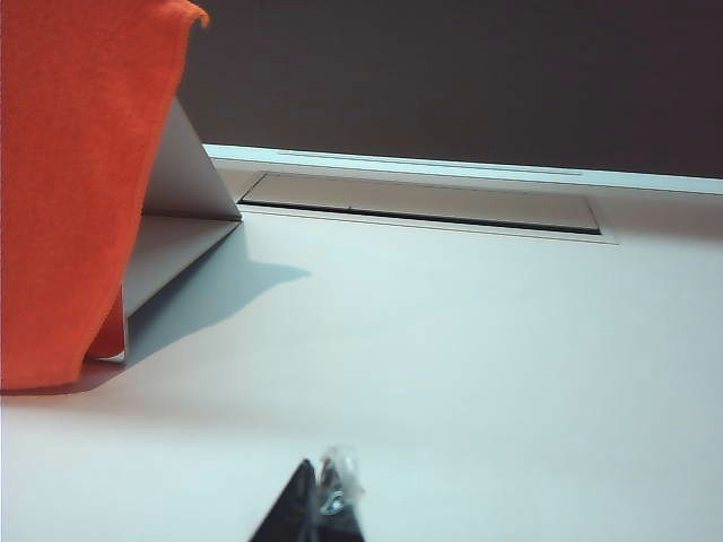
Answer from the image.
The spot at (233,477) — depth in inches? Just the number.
10.3
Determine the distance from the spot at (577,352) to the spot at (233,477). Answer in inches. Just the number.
9.1
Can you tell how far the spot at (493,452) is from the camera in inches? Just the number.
10.8
